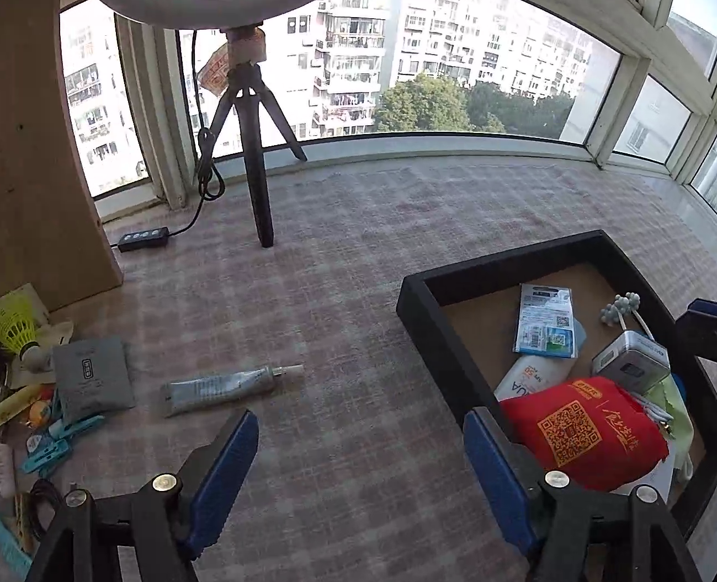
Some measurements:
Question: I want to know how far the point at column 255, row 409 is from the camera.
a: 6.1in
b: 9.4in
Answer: b

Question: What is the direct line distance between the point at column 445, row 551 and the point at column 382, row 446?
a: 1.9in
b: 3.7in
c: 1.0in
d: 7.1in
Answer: b

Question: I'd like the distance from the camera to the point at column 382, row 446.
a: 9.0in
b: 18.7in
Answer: a

